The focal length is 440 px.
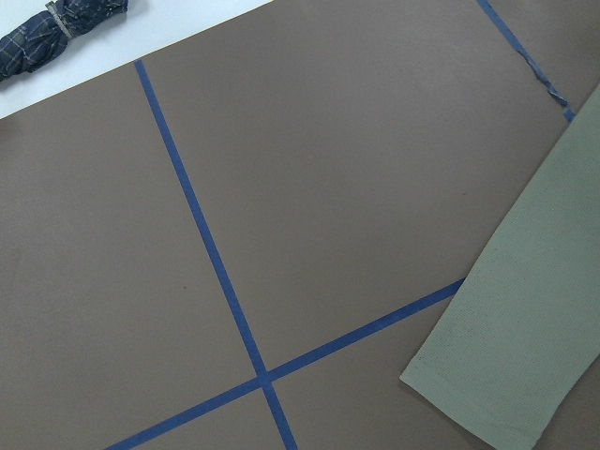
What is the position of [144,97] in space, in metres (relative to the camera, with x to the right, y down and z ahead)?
(-0.182, -0.153, 0.509)

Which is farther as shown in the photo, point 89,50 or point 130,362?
point 89,50

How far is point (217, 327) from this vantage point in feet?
1.40

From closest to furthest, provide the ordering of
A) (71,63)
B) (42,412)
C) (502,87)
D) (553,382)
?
(553,382)
(42,412)
(502,87)
(71,63)

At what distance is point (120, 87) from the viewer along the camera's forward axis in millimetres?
516

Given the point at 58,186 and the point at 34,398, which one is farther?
the point at 58,186

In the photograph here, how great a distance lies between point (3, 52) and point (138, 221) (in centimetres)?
37.8

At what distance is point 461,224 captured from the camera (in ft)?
1.43

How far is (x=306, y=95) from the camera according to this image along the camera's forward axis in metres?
0.49

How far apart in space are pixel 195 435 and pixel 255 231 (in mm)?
200

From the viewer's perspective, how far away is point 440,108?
1.559ft

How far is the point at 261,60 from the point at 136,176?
19.7cm

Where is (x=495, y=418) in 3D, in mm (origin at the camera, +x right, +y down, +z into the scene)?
(171, 168, 382)

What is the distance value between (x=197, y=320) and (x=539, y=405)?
1.056 feet

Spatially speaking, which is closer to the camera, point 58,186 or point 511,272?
point 511,272

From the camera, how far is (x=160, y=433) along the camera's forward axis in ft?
1.32

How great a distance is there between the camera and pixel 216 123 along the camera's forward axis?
1.613 ft

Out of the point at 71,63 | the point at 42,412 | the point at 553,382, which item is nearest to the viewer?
the point at 553,382

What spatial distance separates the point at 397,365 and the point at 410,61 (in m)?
0.33

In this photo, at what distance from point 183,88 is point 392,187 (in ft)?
0.88

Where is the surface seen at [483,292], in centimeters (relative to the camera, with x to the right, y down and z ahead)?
(17.4, 6.1, 41.5)

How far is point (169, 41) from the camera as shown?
0.65 m

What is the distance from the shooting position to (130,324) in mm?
433
